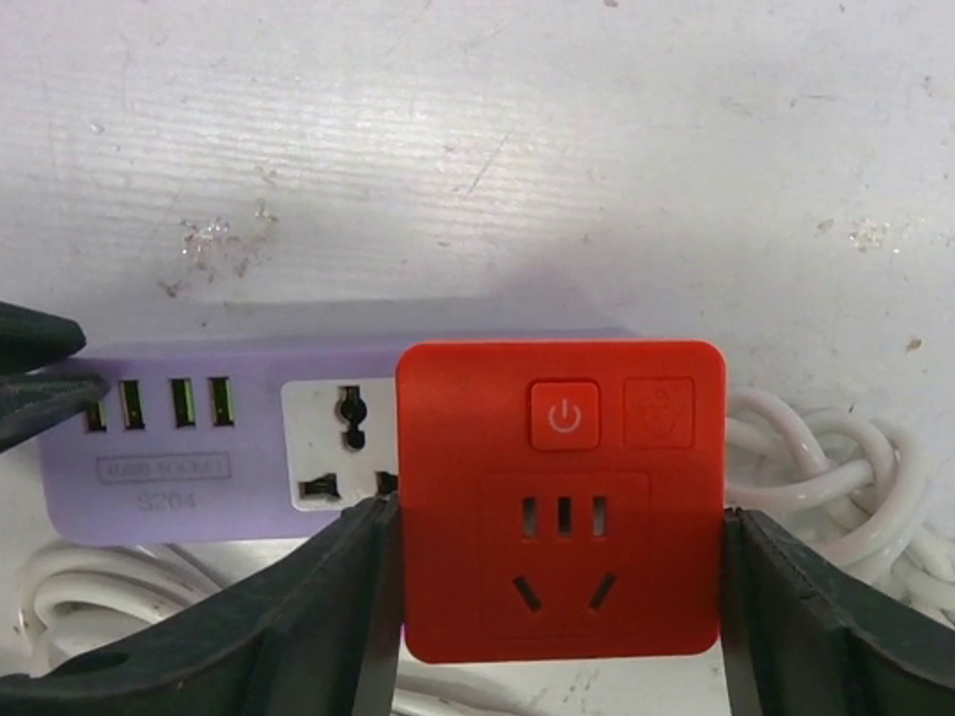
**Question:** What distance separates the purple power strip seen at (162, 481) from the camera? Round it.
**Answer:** Looks like 0.19 m.

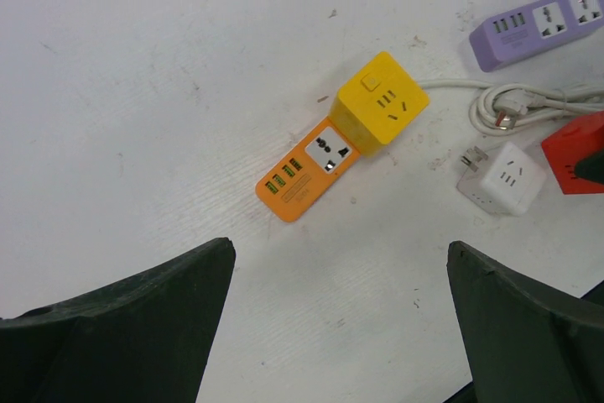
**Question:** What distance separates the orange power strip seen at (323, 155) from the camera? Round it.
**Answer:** Looks like 0.35 m.

